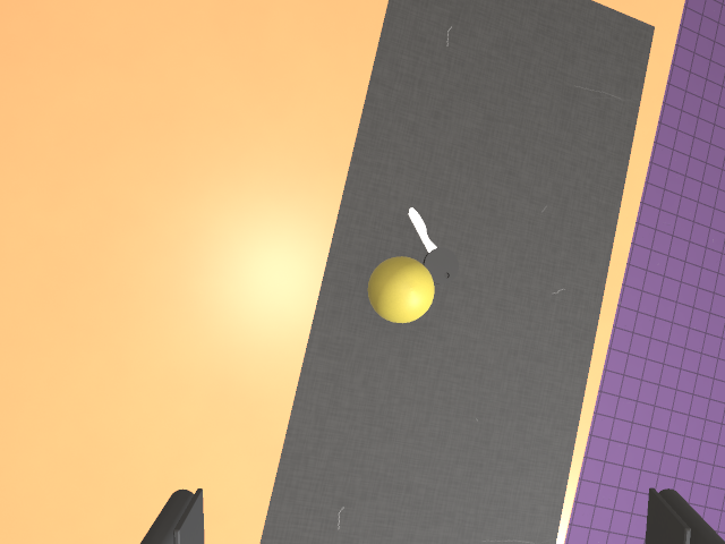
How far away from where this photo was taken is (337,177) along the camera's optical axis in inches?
16.48

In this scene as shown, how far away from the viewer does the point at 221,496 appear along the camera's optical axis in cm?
39.4

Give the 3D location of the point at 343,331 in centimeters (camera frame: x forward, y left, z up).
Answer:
(41.6, 1.2, -3.9)

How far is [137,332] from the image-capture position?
38.6 centimetres

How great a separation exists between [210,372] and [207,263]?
0.067 m

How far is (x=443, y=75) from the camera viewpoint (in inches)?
17.29

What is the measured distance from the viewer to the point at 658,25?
486 millimetres

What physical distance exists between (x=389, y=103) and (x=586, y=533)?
130.9 cm

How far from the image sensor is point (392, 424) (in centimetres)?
42.2

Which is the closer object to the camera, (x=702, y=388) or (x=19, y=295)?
(x=19, y=295)

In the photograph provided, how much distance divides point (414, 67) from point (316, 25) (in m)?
0.071

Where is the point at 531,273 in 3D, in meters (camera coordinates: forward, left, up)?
(0.451, -0.122, -0.001)

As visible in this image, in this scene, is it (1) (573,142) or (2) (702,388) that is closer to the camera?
(1) (573,142)

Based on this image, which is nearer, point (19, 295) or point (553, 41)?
point (19, 295)

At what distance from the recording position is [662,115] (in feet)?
4.925

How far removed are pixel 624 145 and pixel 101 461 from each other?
1.384 feet

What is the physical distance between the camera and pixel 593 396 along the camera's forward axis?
461 mm
